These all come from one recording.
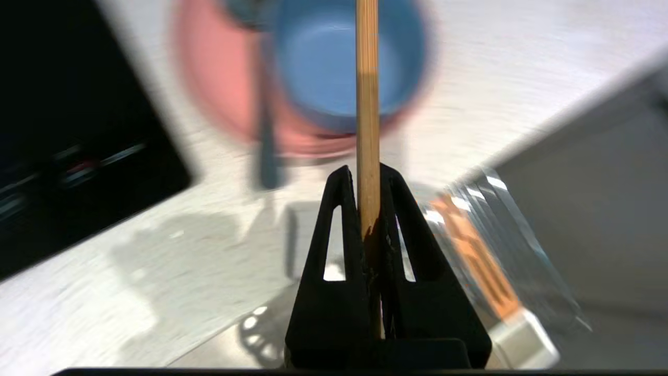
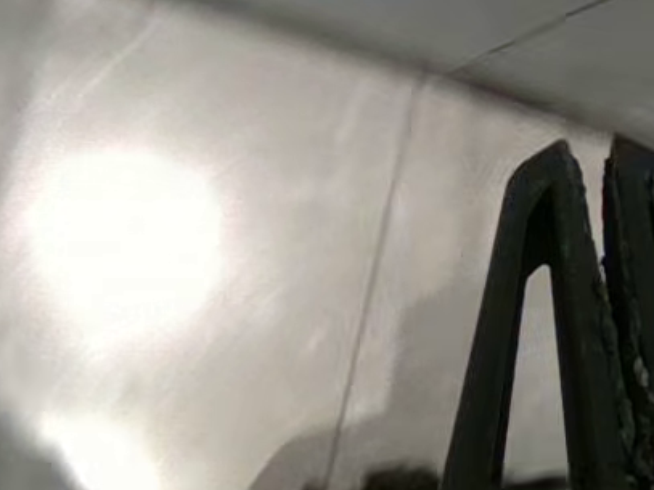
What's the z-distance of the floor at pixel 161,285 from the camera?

105.7 cm.

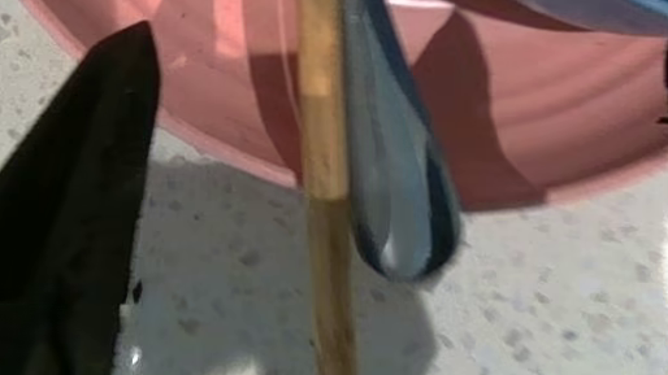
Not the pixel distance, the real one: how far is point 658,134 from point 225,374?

9.9 cm.

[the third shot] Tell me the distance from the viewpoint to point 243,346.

17.8 cm.

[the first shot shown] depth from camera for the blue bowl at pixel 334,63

26.9 cm.

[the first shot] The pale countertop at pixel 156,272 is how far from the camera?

23.5 cm.

